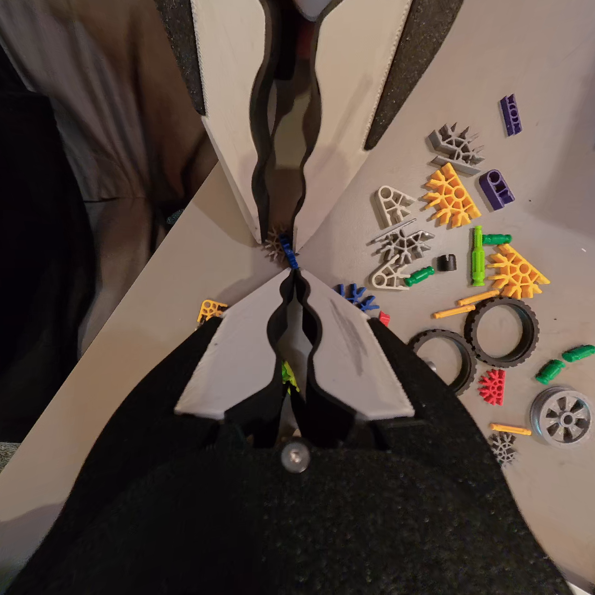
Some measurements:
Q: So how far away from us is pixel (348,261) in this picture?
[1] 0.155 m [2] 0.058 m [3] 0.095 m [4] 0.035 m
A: [1]
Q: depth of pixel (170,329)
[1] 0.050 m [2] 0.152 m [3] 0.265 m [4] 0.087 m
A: [2]
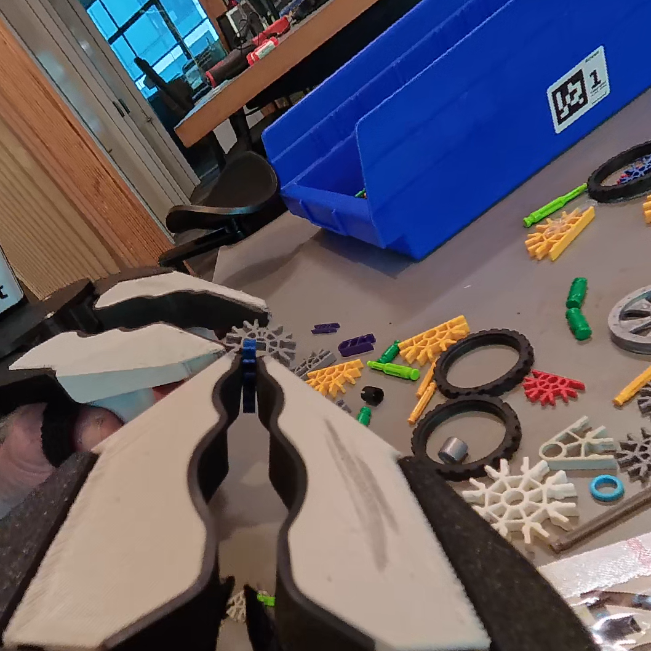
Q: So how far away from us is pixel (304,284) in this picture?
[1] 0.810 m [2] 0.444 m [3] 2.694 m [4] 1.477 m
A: [2]
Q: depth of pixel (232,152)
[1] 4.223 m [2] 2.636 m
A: [2]
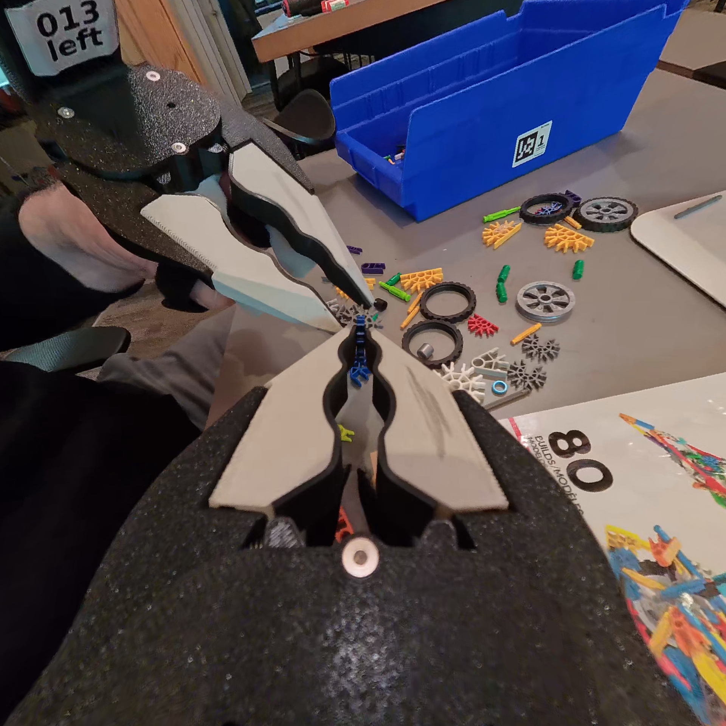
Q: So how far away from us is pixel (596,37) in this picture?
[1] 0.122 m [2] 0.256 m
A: [2]
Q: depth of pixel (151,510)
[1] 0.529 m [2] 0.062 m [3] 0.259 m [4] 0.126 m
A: [2]
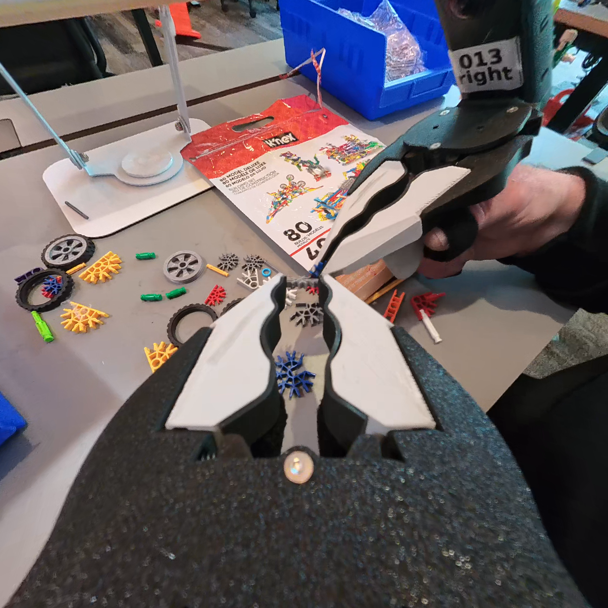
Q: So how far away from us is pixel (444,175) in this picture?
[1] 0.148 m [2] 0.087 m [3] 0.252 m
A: [1]
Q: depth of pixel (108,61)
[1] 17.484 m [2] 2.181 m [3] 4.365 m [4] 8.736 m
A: [2]
